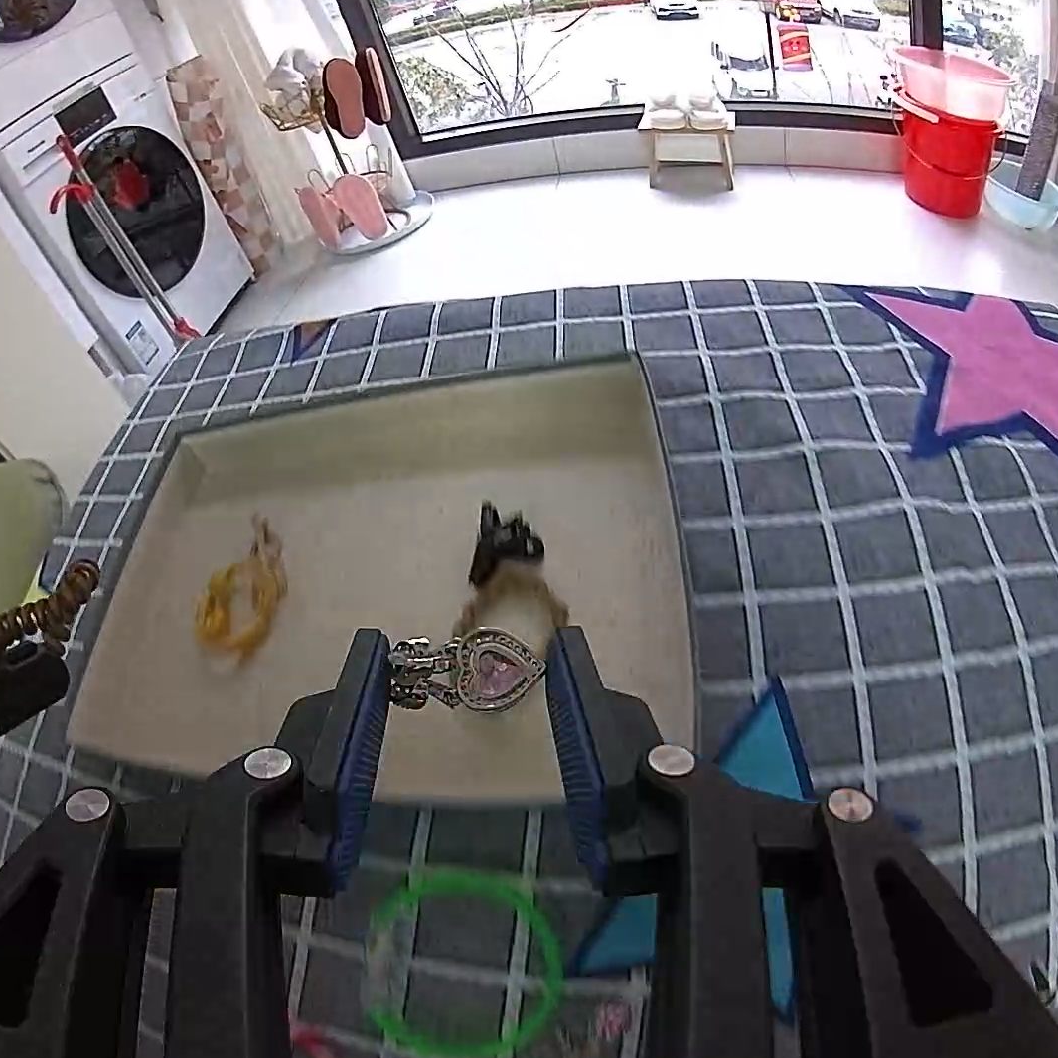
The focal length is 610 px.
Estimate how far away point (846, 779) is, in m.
0.175
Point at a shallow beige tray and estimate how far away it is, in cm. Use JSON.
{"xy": [373, 486], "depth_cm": 32.8}
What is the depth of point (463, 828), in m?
0.208
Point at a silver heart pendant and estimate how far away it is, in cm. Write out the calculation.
Pixel: (500, 670)
Edge pixels: (461, 702), (518, 640)
Size in pixels = sqrt((518 - 461)^2 + (702 - 640)^2) = 84 px
Physical size ≈ 1.8 cm
Depth = focal length * physical size / size in pixels = 610 * 1.8 / 84 = 13.1 cm
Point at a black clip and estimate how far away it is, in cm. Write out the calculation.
Pixel: (506, 539)
Edge pixels: (476, 543), (543, 556)
Size in pixels = sqrt((543 - 476)^2 + (556 - 543)^2) = 68 px
Physical size ≈ 3.1 cm
Depth = focal length * physical size / size in pixels = 610 * 3.1 / 68 = 27.8 cm
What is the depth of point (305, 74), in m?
1.371
